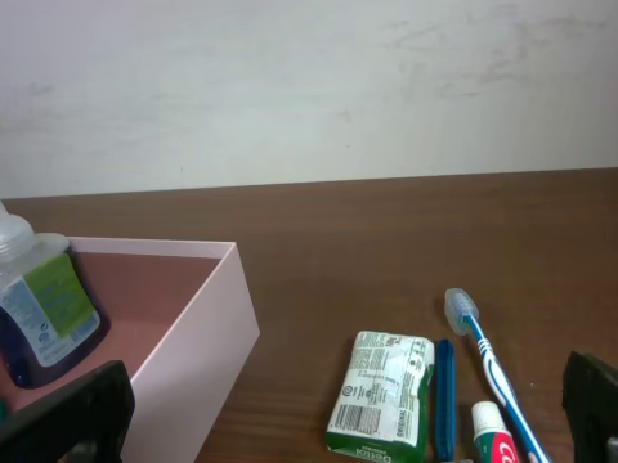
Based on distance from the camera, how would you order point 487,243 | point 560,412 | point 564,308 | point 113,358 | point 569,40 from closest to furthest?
point 560,412
point 564,308
point 113,358
point 487,243
point 569,40

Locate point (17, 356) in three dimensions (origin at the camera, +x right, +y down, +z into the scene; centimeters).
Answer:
(-21.9, 9.4, 32.3)

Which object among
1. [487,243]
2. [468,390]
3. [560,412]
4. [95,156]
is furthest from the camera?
[95,156]

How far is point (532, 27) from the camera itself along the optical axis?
0.49 m

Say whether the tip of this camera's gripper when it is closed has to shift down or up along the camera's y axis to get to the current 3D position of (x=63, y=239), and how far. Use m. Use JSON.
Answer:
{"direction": "up", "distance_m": 0.028}

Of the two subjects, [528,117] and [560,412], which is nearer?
[560,412]

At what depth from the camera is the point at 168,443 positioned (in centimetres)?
23.4

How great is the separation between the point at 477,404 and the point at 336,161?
428 millimetres

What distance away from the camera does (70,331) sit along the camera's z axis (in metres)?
0.35

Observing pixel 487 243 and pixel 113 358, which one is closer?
pixel 113 358

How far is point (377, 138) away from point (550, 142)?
0.23 metres

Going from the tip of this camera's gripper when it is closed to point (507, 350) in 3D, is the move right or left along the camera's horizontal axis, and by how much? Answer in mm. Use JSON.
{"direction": "right", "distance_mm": 145}

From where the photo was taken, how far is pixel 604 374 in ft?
0.24

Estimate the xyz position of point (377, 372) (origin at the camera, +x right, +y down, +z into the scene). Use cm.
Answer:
(4.5, 9.1, 26.7)

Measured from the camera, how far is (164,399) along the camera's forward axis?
0.23 m

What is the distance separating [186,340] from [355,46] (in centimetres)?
43.4

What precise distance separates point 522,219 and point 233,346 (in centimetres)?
35.2

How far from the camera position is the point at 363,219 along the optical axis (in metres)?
0.52

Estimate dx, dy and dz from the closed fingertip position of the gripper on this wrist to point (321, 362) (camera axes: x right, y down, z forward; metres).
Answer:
(0.005, 0.067, 0.229)

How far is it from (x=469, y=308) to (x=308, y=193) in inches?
13.28

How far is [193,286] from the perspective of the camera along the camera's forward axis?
13.87 inches

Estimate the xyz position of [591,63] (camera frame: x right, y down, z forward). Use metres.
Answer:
(0.350, -0.208, 0.494)

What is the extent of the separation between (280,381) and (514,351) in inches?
6.96

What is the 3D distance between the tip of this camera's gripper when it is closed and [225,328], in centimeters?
22.1

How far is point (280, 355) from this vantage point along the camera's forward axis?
33.6 centimetres

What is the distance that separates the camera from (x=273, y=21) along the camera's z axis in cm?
53.4

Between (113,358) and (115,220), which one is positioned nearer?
(113,358)
